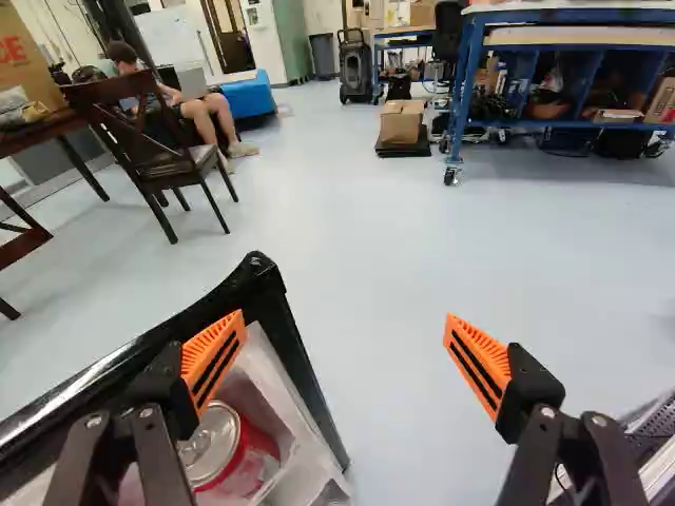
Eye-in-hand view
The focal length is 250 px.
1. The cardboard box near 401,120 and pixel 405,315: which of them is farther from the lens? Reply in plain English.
The farther one is the cardboard box near 401,120.
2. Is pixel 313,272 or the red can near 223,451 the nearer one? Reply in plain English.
The red can near 223,451 is closest.
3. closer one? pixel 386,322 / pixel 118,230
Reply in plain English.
Pixel 386,322 is in front.
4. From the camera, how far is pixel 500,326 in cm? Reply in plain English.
Approximately 101 centimeters.
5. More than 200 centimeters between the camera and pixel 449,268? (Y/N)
N
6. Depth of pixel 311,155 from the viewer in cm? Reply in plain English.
259 centimeters from the camera.
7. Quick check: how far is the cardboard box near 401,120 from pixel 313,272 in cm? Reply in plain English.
I'd say 184 centimeters.
